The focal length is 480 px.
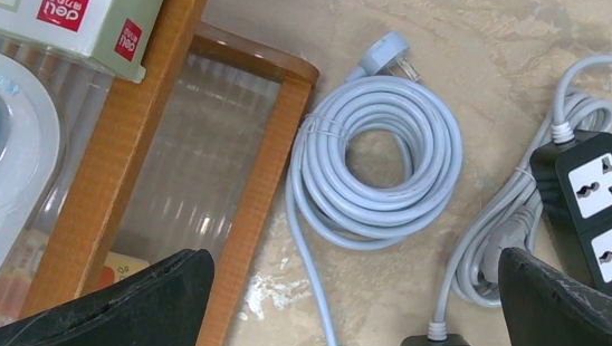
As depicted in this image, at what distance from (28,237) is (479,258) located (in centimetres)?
25.9

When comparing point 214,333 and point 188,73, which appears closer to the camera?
point 214,333

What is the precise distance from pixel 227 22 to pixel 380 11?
11.3cm

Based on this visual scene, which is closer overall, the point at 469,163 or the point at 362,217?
the point at 362,217

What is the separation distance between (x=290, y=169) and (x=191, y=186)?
7.2cm

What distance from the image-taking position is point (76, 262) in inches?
7.49

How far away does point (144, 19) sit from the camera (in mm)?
188

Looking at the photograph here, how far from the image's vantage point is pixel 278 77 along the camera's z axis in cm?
34.1

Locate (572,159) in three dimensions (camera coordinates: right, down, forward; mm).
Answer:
(169, -9, 284)

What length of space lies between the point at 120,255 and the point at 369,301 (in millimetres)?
168

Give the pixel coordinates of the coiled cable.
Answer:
(378, 157)

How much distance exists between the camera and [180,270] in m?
0.130

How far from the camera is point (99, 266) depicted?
195 mm

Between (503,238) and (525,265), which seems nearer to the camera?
(525,265)

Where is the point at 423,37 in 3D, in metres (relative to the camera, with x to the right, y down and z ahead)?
(0.090, -0.104, 0.358)

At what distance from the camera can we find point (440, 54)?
35.7 cm

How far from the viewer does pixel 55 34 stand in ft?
0.546

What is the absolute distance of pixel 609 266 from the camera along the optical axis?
11.56 inches
